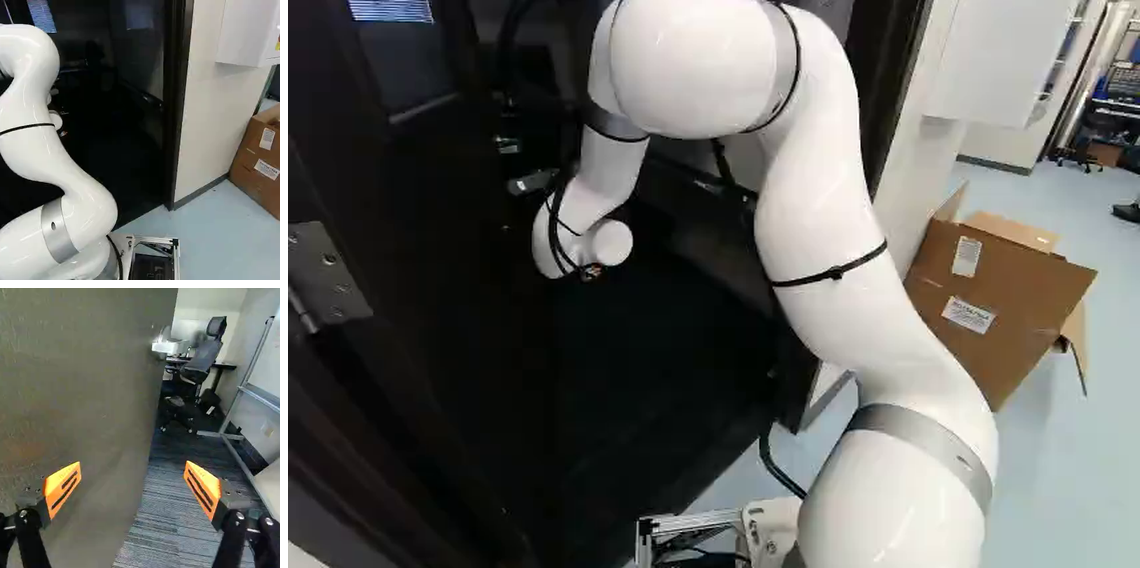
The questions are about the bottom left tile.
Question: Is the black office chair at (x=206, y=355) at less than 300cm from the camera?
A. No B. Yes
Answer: B

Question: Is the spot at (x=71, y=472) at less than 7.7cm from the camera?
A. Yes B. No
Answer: B

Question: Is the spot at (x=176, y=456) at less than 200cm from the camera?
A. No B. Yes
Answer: B

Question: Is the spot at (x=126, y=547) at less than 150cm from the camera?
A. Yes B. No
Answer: A

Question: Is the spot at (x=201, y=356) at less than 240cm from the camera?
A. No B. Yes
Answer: B

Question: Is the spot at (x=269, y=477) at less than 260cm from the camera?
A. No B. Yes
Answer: B

